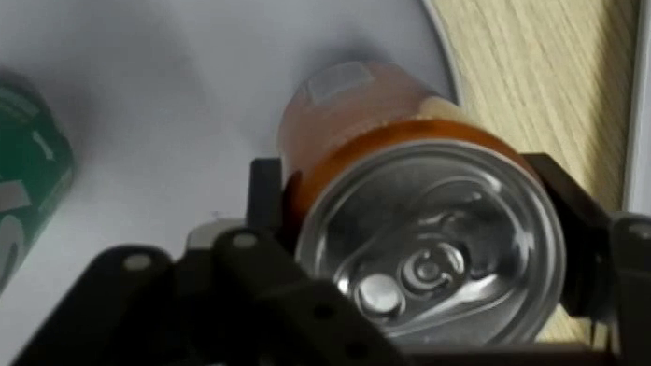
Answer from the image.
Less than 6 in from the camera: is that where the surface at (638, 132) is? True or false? False
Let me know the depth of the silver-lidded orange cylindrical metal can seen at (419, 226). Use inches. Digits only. 5.8
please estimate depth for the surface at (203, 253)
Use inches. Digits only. 5.1
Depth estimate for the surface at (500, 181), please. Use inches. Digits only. 5.7
